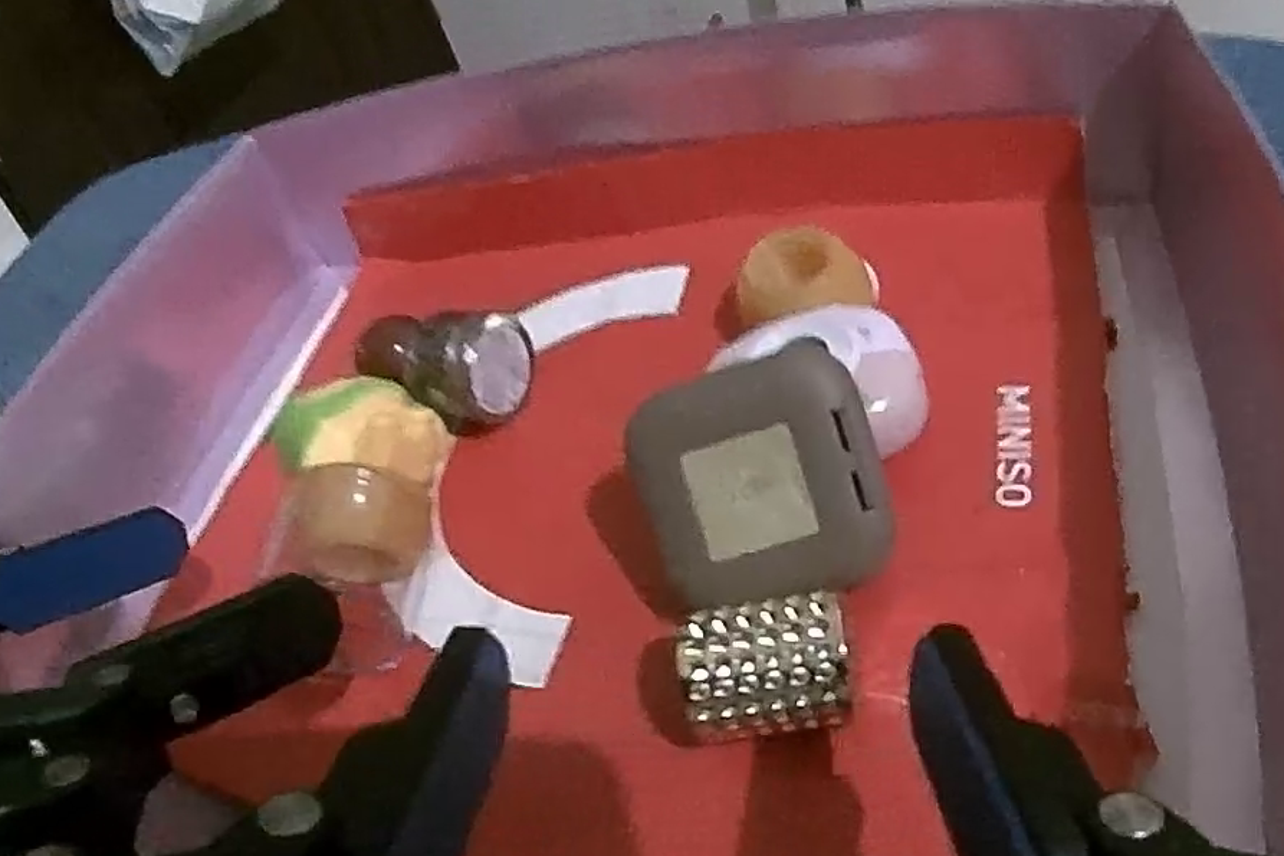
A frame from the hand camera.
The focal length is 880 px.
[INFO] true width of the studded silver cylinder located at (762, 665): 3.0 cm
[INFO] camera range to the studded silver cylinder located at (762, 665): 15.0 cm
